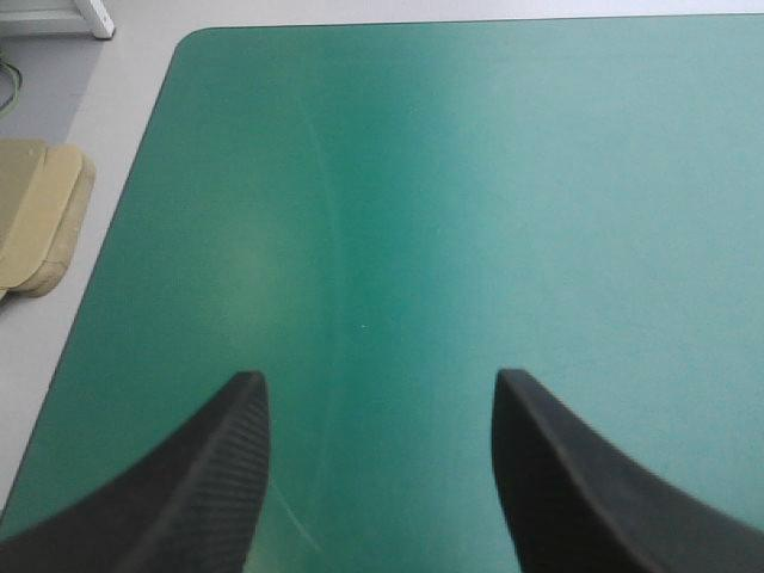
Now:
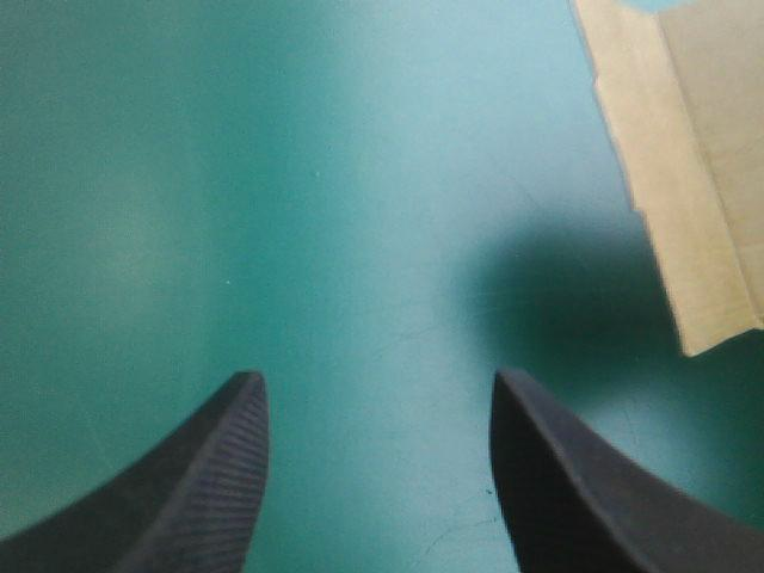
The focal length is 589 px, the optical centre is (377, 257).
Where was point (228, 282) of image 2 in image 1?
[361, 326]
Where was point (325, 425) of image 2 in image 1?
[443, 458]
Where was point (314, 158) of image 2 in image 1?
[436, 218]
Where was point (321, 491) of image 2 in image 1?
[439, 516]
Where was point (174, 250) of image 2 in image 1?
[318, 296]
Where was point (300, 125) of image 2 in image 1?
[424, 189]
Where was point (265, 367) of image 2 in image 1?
[392, 402]
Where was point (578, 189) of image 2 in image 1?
[688, 250]
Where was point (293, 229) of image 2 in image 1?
[416, 281]
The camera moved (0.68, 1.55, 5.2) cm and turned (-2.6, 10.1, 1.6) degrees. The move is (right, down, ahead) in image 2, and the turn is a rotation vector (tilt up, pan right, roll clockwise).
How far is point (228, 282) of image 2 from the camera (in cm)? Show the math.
Same point in image 1: (361, 326)
Lens distortion: small
Corrected for the turn = (361, 326) rotated by (2.6, -10.1, -1.6) degrees = (257, 302)
Shift in x = 257 − 228 = 29 px
Pixels from centre = 257 − 377 = -120 px
Depth = (focal length × move right − pixels from centre × move ahead) / shift = (589 × 0.68 − (-120) × 5.2) / 29 = (400.52 − (-624)) / 29 = 1024.52 / 29 = 35.3 cm
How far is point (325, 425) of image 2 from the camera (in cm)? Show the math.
Same point in image 1: (443, 458)
Lens distortion: small
Corrected for the turn = (443, 458) rotated by (2.6, -10.1, -1.6) degrees = (344, 427)
Shift in x = 344 − 325 = 19 px
Pixels from centre = 344 − 377 = -33 px
Depth = (focal length × move right − pixels from centre × move ahead) / shift = (589 × 0.68 − (-33) × 5.2) / 19 = (400.52 − (-171.6)) / 19 = 572.12 / 19 = 30.1 cm
